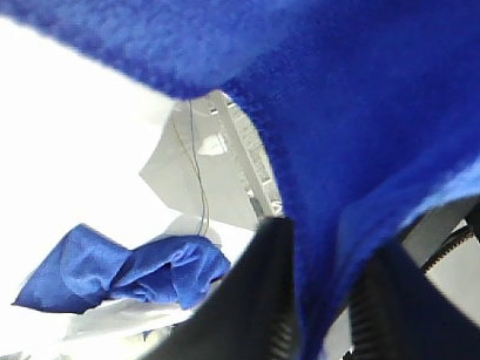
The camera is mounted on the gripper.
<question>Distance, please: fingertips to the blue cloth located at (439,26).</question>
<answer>The gap from the gripper tips to the blue cloth located at (439,26) is around 54 millimetres.</answer>
